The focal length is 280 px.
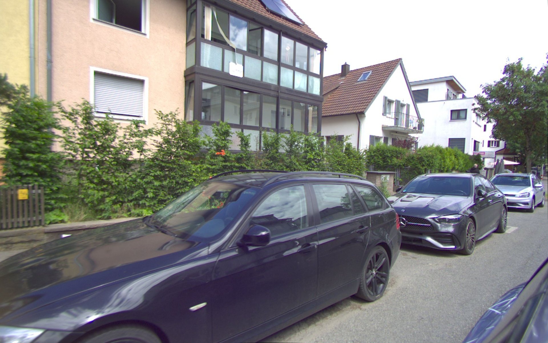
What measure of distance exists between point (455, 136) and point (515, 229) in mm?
24830

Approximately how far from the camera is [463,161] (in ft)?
52.2

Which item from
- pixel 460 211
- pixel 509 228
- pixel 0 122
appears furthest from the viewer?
pixel 509 228

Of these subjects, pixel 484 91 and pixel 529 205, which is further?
pixel 484 91

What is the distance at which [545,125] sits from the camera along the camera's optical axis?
1497cm

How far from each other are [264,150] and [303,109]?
7351 millimetres

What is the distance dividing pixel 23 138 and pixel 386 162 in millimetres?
14868

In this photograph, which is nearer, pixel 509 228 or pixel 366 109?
pixel 509 228

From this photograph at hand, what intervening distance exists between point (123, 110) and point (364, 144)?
14.7 m

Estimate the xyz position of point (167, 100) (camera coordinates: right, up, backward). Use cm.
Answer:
(-359, 229, -994)

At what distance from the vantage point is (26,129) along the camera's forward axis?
4.78 meters

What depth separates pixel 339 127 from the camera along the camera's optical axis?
2037 centimetres

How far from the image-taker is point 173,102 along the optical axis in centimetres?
1006

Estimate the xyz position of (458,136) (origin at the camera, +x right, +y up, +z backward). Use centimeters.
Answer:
(1859, 304, -2800)

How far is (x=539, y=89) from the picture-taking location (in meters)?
13.9

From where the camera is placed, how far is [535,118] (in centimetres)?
1524

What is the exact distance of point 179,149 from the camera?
612cm

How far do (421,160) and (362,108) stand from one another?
5.85 metres

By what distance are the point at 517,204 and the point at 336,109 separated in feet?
39.4

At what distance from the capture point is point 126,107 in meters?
9.23

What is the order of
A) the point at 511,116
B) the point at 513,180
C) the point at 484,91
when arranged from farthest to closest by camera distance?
the point at 484,91 → the point at 511,116 → the point at 513,180

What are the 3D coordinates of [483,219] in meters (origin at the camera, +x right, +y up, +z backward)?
(4.20, -0.98, -5.59)

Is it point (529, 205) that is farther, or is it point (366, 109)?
point (366, 109)
